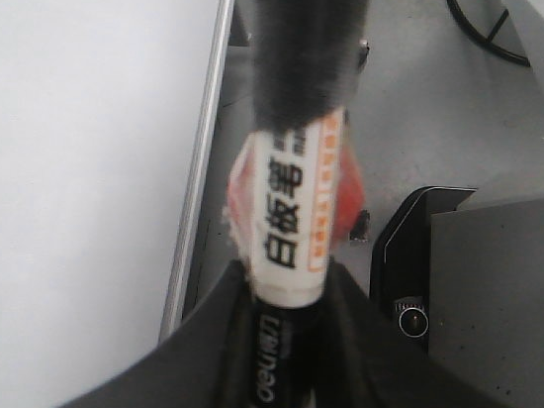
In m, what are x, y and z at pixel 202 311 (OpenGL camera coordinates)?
(-0.013, -0.021, -0.096)

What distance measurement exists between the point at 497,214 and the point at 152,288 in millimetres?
506

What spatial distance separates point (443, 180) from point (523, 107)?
0.284 metres

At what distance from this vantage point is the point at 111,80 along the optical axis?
1.176 feet

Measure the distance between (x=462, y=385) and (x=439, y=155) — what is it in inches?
47.72

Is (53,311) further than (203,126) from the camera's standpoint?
No

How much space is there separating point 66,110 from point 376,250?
2.854 feet

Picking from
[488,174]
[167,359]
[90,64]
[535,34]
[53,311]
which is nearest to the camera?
[167,359]

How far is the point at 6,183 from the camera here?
0.304m

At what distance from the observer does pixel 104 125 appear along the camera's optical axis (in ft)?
1.162

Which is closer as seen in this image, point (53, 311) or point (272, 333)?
point (272, 333)

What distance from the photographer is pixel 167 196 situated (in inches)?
15.53

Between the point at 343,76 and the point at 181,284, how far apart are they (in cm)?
34.5

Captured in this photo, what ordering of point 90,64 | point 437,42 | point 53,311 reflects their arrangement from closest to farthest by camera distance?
point 53,311 → point 90,64 → point 437,42

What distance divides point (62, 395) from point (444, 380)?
0.318 meters

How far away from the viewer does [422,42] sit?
4.241 ft

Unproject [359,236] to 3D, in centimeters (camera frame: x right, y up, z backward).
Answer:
(21.2, -7.8, -116.9)

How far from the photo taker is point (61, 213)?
0.330 meters

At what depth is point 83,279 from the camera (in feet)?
1.114

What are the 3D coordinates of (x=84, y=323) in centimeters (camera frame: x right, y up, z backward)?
(-12.7, -8.1, -33.9)

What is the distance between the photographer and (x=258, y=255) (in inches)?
3.82

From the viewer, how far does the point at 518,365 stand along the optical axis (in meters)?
0.587

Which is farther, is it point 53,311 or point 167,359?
point 53,311
